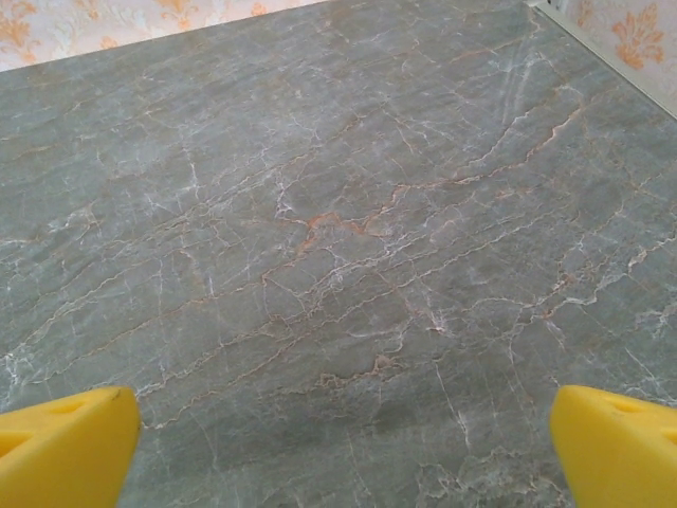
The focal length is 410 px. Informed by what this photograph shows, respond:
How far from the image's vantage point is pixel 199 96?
302mm

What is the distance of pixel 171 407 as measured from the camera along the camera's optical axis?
163mm

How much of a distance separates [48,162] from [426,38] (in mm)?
286

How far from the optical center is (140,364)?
17.7 cm

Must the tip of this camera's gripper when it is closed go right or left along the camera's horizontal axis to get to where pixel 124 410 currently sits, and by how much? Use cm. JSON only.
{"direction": "left", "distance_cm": 4.8}

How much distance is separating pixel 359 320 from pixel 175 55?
0.296 metres

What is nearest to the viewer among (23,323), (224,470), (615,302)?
(224,470)

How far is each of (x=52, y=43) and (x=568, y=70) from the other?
429 millimetres

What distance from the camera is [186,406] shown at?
163 mm

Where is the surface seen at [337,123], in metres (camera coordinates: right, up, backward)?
(-0.003, 0.082, -0.265)

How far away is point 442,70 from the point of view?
29.0 cm

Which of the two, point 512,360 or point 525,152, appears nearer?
point 512,360

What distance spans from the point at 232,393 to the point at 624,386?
0.489ft

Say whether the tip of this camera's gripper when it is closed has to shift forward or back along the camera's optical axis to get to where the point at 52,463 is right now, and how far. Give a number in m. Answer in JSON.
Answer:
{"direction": "back", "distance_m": 0.025}

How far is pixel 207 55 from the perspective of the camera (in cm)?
33.8

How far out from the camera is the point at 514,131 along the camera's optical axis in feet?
0.795

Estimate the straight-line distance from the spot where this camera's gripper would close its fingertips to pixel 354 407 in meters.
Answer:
0.068

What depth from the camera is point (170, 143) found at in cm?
27.0

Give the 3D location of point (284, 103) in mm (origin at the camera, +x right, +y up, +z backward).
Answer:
(-41, 102, -285)

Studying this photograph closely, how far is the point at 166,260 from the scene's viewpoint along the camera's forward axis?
0.688 ft

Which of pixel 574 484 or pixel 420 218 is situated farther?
pixel 420 218

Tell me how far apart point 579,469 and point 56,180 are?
303mm

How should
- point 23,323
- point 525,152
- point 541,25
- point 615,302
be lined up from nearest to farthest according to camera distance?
point 615,302 < point 23,323 < point 525,152 < point 541,25

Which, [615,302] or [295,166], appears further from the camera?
[295,166]

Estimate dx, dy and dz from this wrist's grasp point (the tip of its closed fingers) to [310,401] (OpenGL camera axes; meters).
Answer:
(-0.013, -0.023, -0.066)

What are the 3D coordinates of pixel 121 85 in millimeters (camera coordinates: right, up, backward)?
(-176, 131, -325)

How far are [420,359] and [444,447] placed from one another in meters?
0.033
